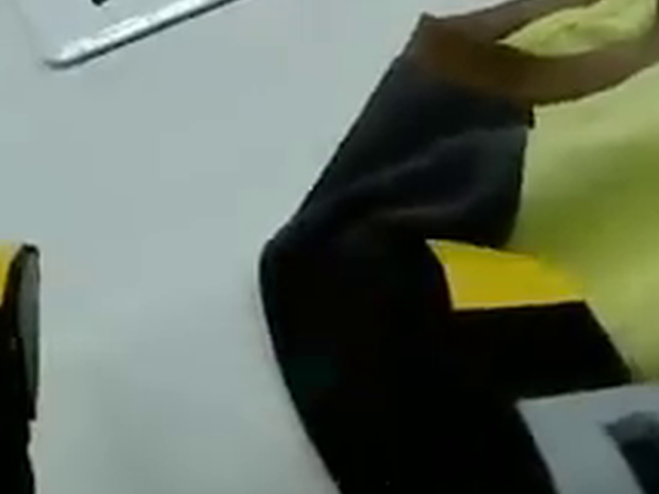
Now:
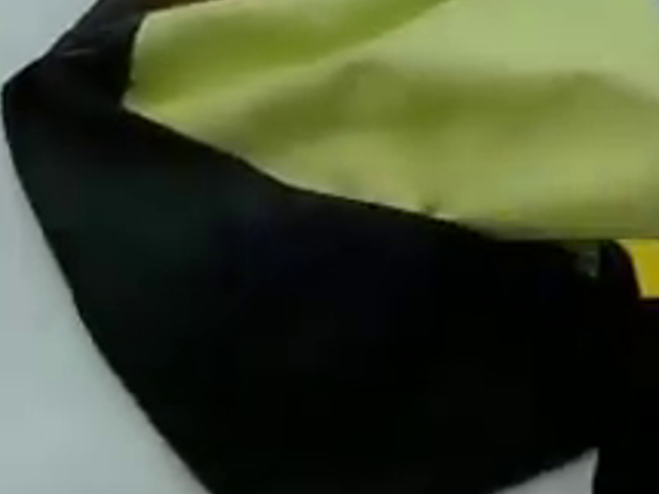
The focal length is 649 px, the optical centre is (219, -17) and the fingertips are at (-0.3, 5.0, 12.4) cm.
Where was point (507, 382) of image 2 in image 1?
out of view
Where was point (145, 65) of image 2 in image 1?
[537, 230]
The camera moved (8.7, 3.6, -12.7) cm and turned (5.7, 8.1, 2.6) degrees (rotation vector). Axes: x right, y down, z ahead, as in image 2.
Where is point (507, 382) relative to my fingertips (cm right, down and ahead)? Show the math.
In image 1: out of view, so can't triangulate
Depth ≈ 14.8 cm
Right of the camera ≈ 8.3 cm
Down from the camera ≈ 11.5 cm
Offset = (right, down, depth) − fingertips = (8.3, 11.5, 14.8) − (-0.3, 5.0, 12.4) = (8.6, 6.5, 2.4) cm
Is that point where the fingertips would close? no
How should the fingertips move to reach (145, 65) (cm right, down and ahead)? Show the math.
In image 1: (537, 230)
Lens distortion: too large to triangulate
Depth ≈ 26.3 cm
Right of the camera = (x − centre x) × depth / focal length = (145 − 219) × 26.3 / 649 = -3.0 cm
Down from the camera = (y − centre y) × depth / focal length = (65 − (-17)) × 26.3 / 649 = 3.3 cm
Offset = (right, down, depth) − fingertips = (-3.0, 3.3, 26.3) − (-0.3, 5.0, 12.4) = (-2.7, -1.7, 13.9) cm
Is that point where the fingertips would close? no
